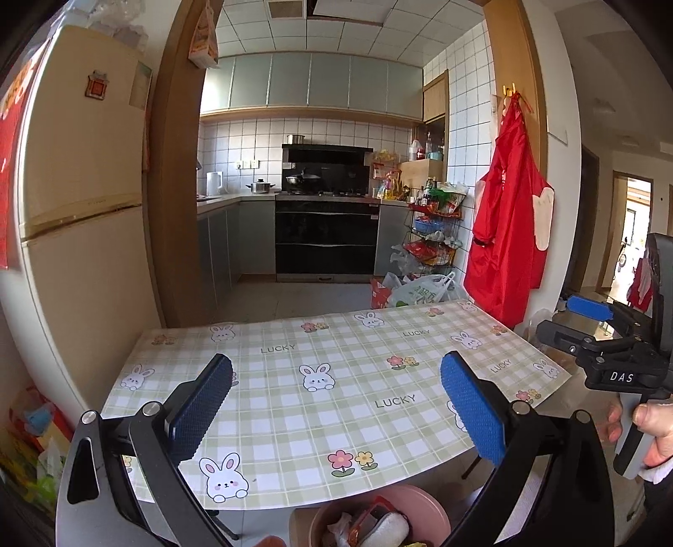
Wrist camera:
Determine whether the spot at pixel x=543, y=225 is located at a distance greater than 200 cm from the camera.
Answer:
Nope.
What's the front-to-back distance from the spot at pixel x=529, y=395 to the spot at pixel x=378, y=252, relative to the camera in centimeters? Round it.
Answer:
187
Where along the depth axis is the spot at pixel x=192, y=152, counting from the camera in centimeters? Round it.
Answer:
87
